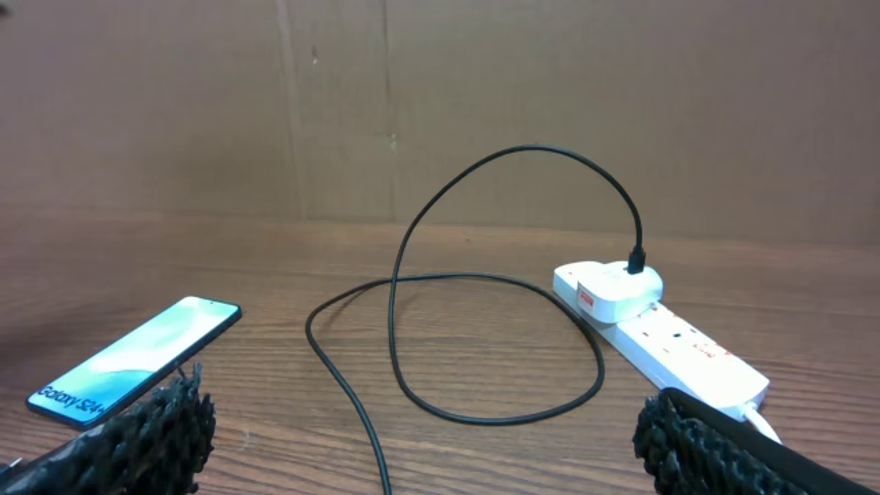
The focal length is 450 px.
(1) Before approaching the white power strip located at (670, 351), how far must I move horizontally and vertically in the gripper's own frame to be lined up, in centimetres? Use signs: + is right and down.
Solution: [17.8, 14.3]
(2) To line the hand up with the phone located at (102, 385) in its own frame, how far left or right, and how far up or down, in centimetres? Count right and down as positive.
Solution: [-26.4, 17.3]
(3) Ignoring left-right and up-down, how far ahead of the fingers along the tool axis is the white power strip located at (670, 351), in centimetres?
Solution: 20.5
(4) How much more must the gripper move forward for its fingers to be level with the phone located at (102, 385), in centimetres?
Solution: 19.6
